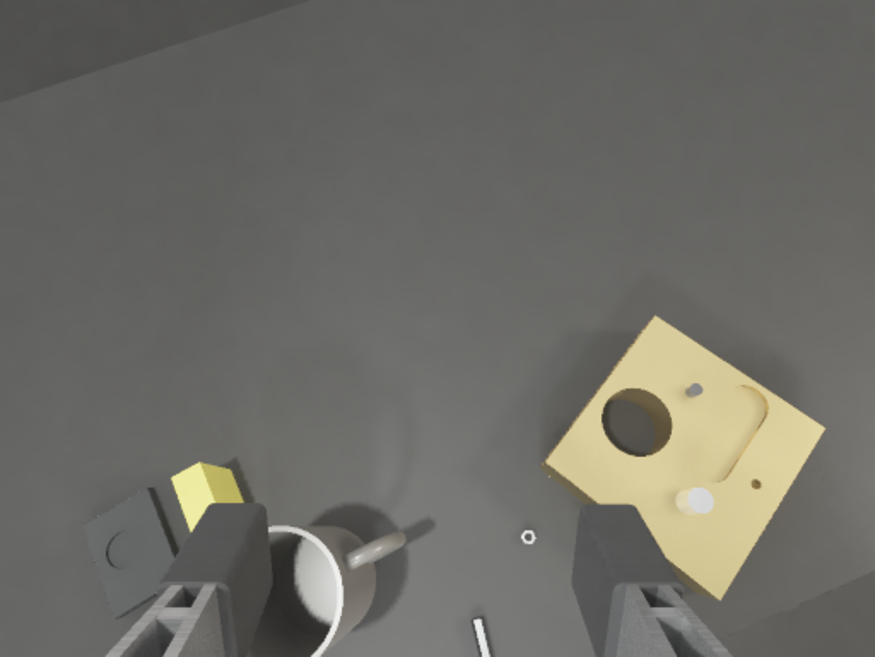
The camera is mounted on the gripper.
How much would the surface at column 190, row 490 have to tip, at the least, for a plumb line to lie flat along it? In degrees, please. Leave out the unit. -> 90
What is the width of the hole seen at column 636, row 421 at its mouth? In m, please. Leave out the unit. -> 0.052
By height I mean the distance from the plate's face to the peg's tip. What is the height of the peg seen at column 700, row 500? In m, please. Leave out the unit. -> 0.024
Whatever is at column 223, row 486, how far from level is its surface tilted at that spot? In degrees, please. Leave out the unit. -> 90
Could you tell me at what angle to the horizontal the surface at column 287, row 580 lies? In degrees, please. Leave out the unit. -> 0
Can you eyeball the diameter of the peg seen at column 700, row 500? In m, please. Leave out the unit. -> 0.017
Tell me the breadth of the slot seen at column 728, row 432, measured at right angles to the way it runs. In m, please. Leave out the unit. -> 0.031
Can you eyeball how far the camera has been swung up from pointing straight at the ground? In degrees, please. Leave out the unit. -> 20
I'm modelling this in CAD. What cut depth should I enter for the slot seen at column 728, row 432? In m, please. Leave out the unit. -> 0.005
